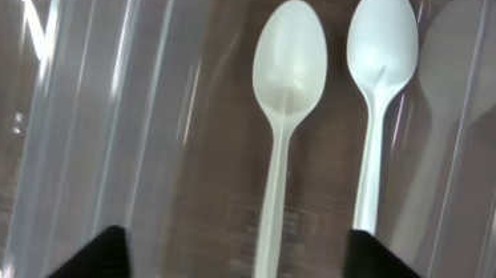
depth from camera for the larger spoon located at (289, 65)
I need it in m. Somewhere near 0.219m.
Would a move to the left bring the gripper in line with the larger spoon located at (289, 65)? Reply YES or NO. NO.
